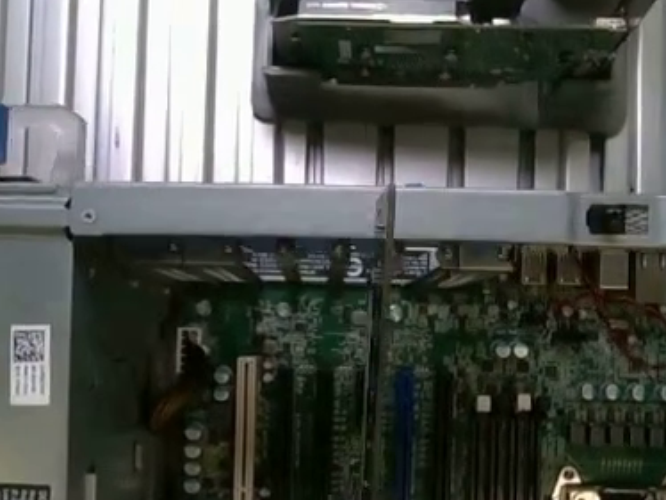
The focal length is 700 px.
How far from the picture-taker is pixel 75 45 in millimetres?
404

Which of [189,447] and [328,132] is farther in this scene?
[328,132]

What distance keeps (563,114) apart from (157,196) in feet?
0.863

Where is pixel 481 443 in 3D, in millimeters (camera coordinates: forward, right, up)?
(362, 78, -102)

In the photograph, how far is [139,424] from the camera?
12.16 inches

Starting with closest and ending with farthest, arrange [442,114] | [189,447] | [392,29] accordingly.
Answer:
1. [392,29]
2. [189,447]
3. [442,114]

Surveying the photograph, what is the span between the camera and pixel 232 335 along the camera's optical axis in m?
0.367

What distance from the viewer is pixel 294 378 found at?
0.364 meters

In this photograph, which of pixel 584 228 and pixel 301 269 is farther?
pixel 301 269

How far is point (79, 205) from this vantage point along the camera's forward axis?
0.221m

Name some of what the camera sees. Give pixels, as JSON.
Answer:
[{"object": "ram", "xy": [378, 346]}]

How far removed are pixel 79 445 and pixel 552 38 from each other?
26.6cm

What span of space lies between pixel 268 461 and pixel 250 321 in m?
0.074

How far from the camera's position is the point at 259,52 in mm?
404

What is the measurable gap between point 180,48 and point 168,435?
0.216 m

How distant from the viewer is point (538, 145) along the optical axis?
1.331 ft

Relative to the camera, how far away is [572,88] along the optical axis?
392 millimetres

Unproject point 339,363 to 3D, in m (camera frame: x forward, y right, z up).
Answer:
(0.368, 0.003, -0.061)
